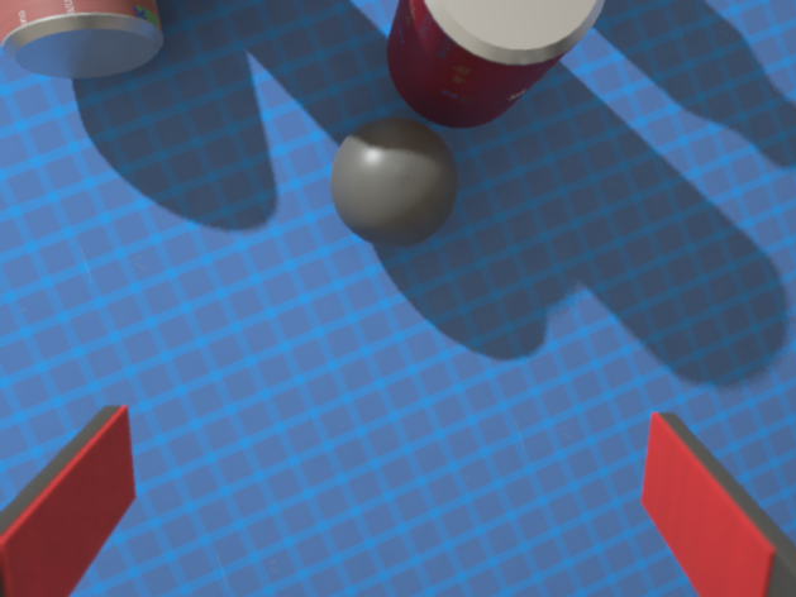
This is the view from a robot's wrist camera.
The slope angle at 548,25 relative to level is 0°.
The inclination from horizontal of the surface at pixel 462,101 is 90°.
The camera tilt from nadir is 7°.
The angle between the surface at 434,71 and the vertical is 0°.
